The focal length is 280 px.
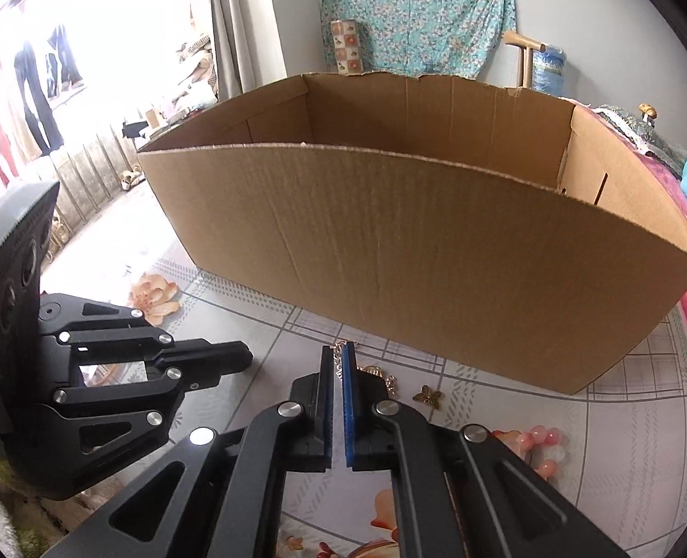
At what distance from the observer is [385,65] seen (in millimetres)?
1593

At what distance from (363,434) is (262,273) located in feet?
0.40

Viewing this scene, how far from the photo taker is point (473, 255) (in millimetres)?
85

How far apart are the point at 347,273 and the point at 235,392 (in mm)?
95

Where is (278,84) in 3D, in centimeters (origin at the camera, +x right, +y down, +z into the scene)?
(-6.6, -20.1, 23.6)

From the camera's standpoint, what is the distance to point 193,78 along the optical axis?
1.36 meters

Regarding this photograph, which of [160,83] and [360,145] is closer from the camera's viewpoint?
[360,145]

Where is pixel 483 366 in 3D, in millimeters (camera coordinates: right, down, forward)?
(76, 47, 133)

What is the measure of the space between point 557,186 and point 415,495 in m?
0.30

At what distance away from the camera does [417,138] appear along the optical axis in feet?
0.87

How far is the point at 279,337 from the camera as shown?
0.553ft

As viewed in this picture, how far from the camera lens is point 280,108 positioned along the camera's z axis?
25.2 centimetres

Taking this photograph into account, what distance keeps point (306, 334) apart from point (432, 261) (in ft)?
0.32

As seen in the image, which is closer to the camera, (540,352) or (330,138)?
(540,352)

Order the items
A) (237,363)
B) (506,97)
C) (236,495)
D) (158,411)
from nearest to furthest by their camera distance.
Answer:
(236,495)
(158,411)
(237,363)
(506,97)

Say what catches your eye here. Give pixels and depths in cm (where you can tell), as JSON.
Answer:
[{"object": "gold butterfly charm", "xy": [428, 398], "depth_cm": 13.2}, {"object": "cardboard box", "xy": [430, 267], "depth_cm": 9.9}, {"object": "pink bead bracelet", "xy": [540, 446]}]

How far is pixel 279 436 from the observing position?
0.07 meters

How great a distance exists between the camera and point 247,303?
0.19 m
